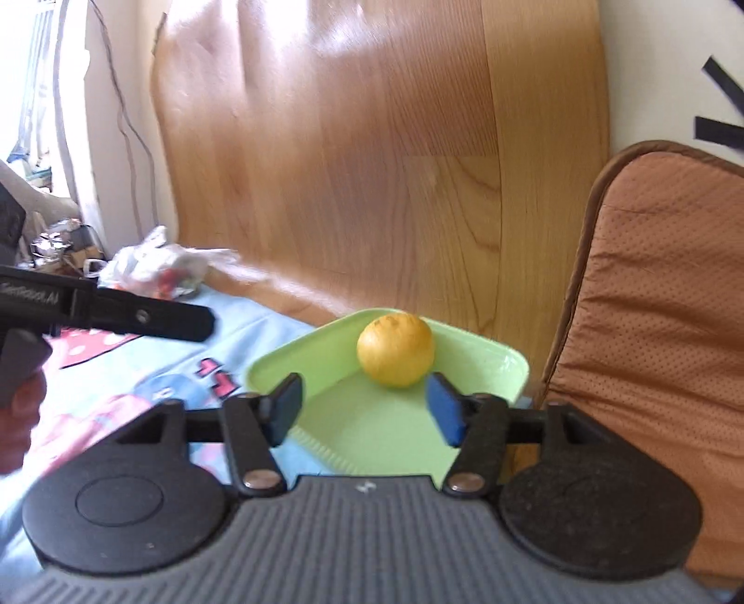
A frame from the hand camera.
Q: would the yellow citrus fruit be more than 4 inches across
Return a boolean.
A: false
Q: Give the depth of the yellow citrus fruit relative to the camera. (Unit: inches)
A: 11.0
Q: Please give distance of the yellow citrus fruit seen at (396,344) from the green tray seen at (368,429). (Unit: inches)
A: 2.8
